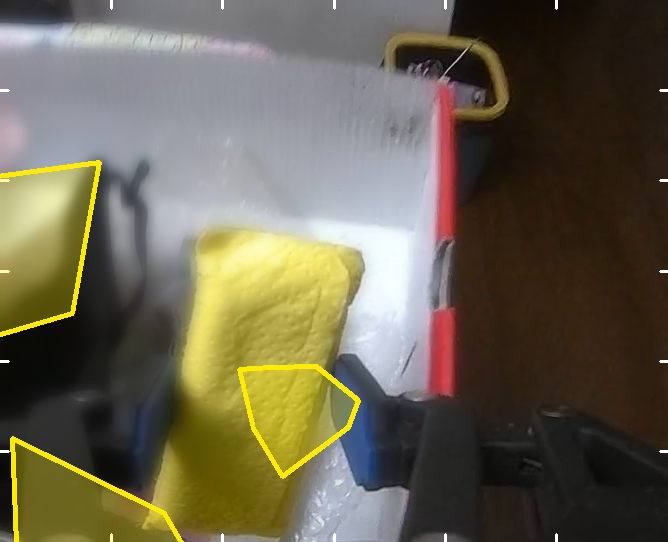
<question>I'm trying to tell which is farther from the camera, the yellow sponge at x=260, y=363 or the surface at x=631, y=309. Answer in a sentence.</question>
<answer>I'd go with the surface at x=631, y=309.</answer>
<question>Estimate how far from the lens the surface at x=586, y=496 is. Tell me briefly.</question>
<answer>Around 7.0 cm.</answer>
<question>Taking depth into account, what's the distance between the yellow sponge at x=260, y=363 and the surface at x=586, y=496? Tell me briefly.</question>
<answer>7.9 cm</answer>
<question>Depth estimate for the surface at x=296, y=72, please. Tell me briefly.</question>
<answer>Close to 26.8 cm.</answer>
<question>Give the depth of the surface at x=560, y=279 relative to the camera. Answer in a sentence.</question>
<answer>The depth is 124.2 cm.</answer>
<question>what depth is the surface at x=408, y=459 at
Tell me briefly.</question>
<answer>Maybe 10.1 cm.</answer>
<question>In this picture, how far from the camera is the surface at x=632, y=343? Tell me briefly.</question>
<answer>Maybe 116.6 cm.</answer>
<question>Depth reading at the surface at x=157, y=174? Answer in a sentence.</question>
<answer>I'd estimate 32.7 cm.</answer>
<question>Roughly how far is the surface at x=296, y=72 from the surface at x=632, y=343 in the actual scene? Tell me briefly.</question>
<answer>111.2 cm</answer>
